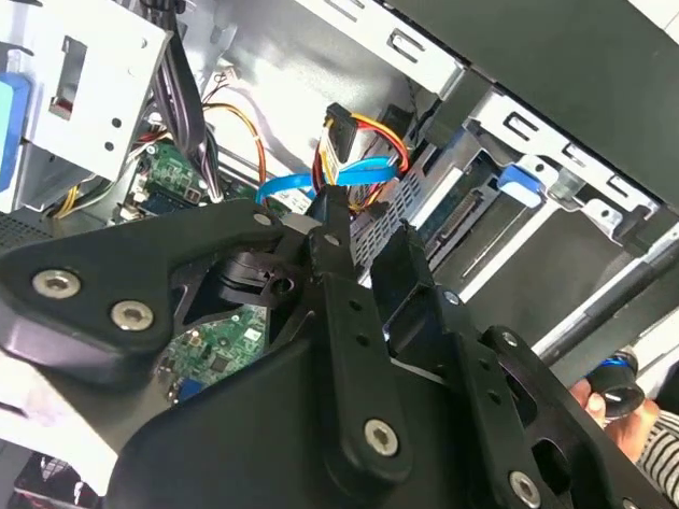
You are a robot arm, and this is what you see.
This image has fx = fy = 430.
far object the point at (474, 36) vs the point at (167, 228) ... The point at (474, 36)
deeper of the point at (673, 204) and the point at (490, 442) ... The point at (673, 204)
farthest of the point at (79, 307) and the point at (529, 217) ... The point at (529, 217)
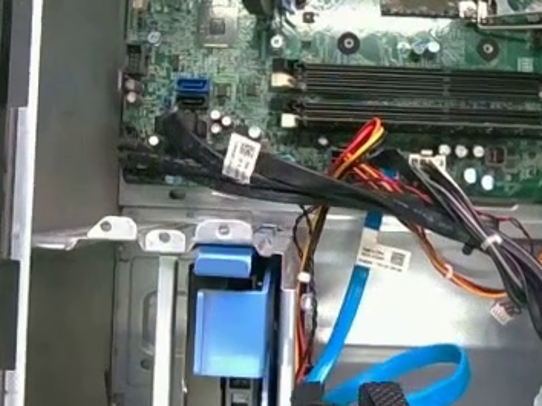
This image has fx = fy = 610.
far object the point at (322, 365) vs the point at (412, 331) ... The point at (412, 331)
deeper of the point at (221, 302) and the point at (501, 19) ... The point at (501, 19)
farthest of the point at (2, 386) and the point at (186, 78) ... The point at (186, 78)
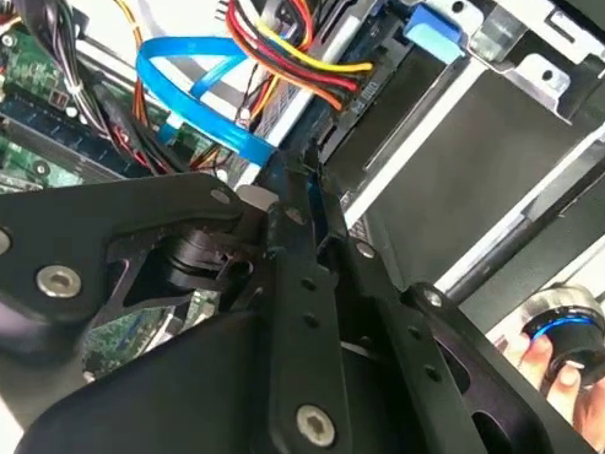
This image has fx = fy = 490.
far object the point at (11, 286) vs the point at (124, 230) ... The point at (124, 230)
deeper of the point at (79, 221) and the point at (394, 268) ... The point at (394, 268)
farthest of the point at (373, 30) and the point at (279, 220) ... The point at (373, 30)
